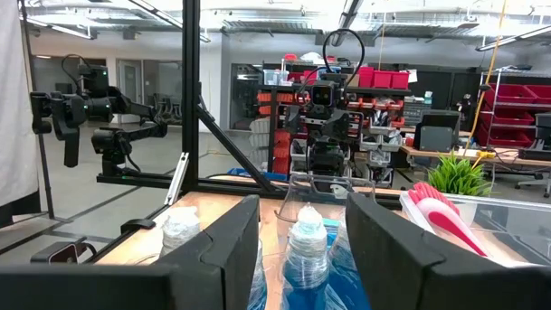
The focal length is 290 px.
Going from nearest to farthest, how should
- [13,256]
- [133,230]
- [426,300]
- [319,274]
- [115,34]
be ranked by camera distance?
1. [426,300]
2. [319,274]
3. [133,230]
4. [13,256]
5. [115,34]

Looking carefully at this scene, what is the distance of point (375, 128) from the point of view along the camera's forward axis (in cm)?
215.6

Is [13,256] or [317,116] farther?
[13,256]

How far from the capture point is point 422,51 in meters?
4.455

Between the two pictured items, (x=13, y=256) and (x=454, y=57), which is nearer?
(x=13, y=256)

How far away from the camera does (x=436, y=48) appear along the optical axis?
442.1 centimetres

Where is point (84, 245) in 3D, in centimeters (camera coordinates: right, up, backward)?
(-29.5, -14.0, -44.0)

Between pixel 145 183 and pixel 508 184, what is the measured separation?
4356 mm

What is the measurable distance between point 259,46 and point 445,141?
361.9cm

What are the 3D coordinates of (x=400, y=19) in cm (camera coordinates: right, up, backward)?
(180.4, 196.4, -419.8)

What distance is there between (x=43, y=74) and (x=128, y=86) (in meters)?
1.321

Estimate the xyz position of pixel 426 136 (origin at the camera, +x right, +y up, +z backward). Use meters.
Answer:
(1.092, 0.131, -2.108)

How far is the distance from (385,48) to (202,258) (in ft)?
16.755

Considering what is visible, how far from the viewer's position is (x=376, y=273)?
0.080 m

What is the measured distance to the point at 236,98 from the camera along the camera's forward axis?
16.482 feet

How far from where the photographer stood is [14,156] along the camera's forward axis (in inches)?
79.08

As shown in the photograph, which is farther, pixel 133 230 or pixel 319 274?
pixel 133 230

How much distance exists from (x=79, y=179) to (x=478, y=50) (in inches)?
225.41

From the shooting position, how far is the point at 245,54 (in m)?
4.923

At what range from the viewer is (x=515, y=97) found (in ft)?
12.049

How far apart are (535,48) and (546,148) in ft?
5.692

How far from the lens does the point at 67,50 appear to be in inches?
190.99

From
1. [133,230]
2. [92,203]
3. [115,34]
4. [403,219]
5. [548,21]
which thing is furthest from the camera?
[115,34]
